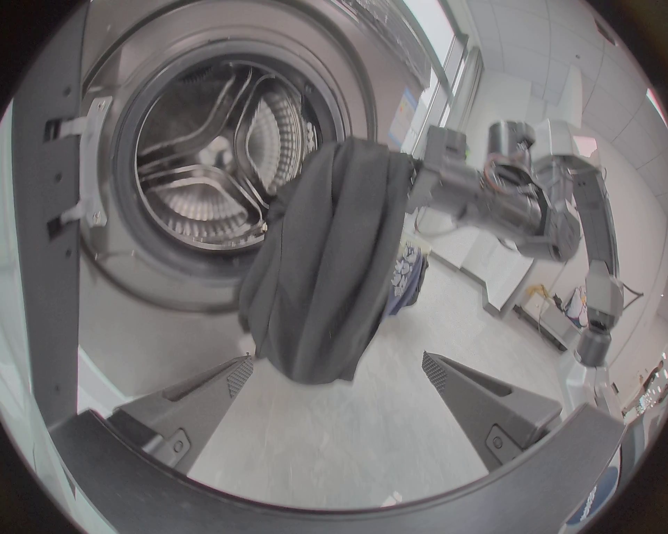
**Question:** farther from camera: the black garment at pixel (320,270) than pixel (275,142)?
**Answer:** Nope.

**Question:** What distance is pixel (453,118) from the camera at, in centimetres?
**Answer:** Pixel (453,118) appears at a camera distance of 142.8 centimetres.

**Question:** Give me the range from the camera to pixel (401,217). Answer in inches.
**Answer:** From the lens, pixel (401,217) is about 5.9 inches away.

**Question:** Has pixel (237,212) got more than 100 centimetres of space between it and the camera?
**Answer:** Nope.

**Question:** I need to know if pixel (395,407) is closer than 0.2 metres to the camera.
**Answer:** Nope.

